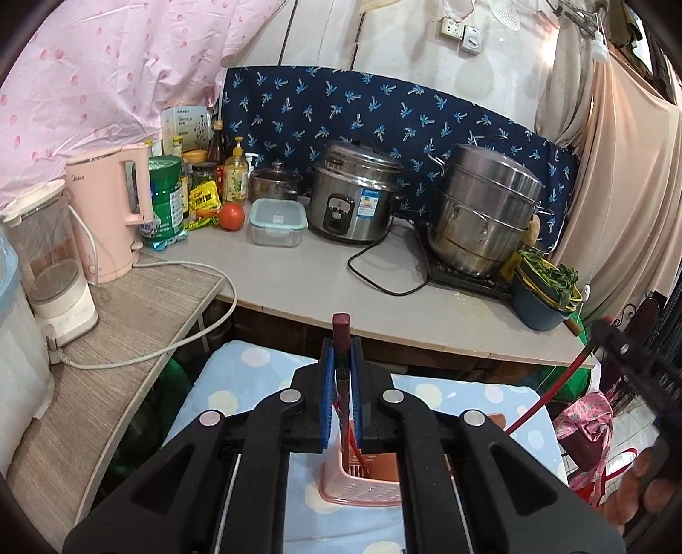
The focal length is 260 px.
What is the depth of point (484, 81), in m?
0.708
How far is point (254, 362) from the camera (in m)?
0.403
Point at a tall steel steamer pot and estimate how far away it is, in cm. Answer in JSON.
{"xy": [482, 213], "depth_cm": 53.7}
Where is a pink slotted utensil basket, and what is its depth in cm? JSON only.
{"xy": [362, 482], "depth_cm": 16.5}
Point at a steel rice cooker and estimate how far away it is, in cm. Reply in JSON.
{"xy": [354, 192], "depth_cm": 63.6}
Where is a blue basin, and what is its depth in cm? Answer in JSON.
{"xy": [541, 298], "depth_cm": 52.5}
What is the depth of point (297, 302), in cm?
49.2
